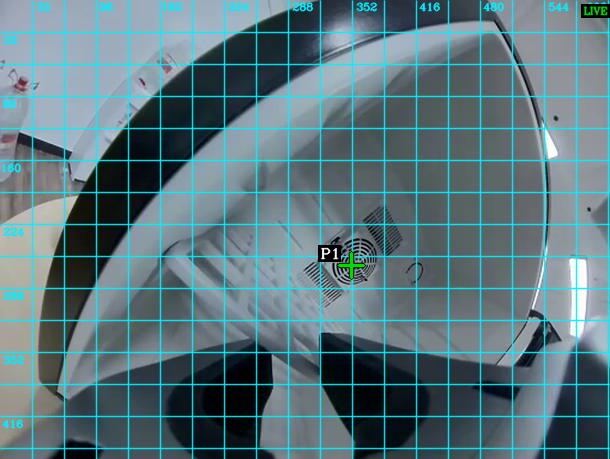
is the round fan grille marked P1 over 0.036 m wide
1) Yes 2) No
1)
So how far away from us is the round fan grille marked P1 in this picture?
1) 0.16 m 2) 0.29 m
2)
